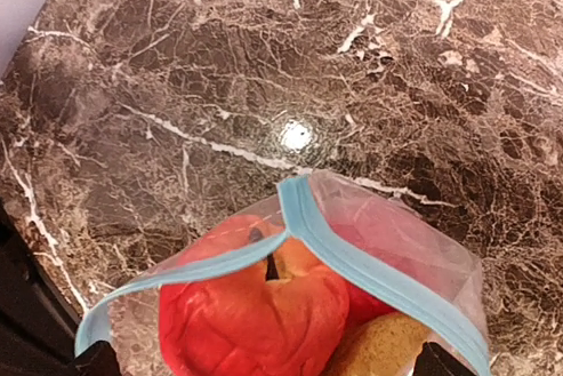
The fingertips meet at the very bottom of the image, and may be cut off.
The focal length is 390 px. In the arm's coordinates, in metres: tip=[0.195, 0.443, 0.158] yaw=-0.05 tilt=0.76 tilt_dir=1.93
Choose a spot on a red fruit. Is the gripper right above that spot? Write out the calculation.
Red fruit: pixel (244, 340)
Spot straight below the gripper: (352, 306)
Error right in the picture ≈ -0.015 m
Error up in the picture ≈ 0.003 m
Picture right, in the arm's axes = (cos(yaw), sin(yaw)) = (cos(-0.05), sin(-0.05)) = (0.999, -0.050)
Picture up, in the arm's axes = (-sin(yaw), cos(yaw)) = (0.050, 0.999)
Move = error right × picture right + error up × picture up = -0.015 × (0.999, -0.050) + 0.003 × (0.050, 0.999) = (-0.015, 0.004) m
New position = tip + move = (0.195, 0.443) + (-0.015, 0.004) = (0.180, 0.447) m
Length of the move = √((-0.015)² + 0.004²) = 0.016 m
Lined up (within 0.02 m)? 0.016 < 0.02, so yes
